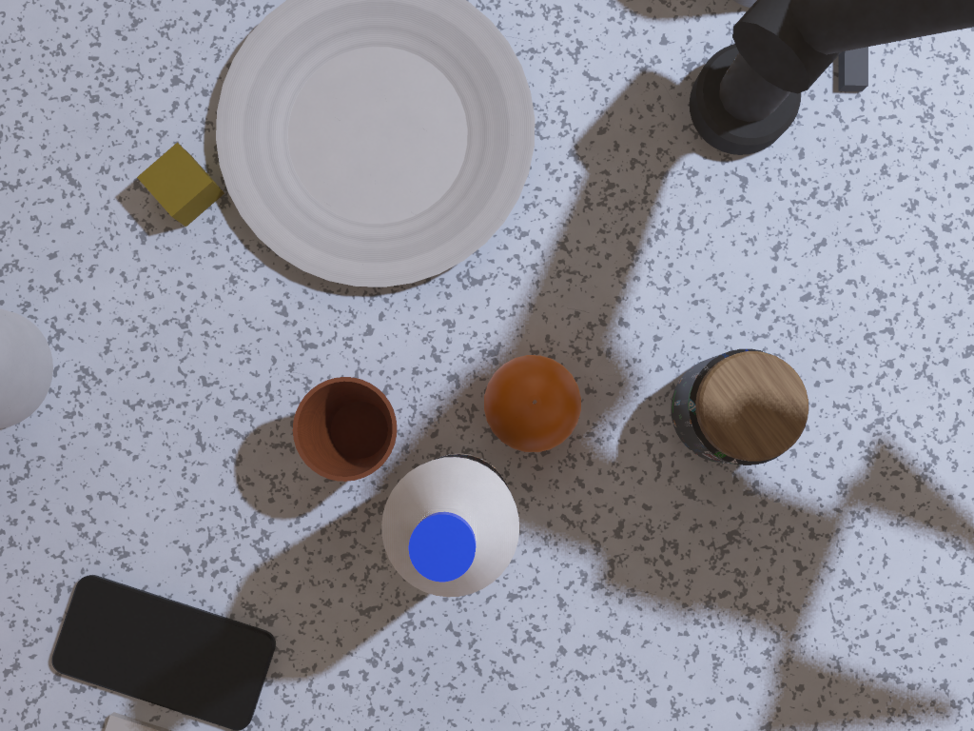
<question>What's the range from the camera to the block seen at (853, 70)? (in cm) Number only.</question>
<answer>80.0</answer>
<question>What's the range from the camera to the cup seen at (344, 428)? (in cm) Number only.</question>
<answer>79.3</answer>
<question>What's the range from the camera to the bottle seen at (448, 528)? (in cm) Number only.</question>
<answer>49.4</answer>
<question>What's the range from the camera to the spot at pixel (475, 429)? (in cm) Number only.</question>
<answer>79.7</answer>
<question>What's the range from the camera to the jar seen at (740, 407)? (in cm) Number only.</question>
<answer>70.1</answer>
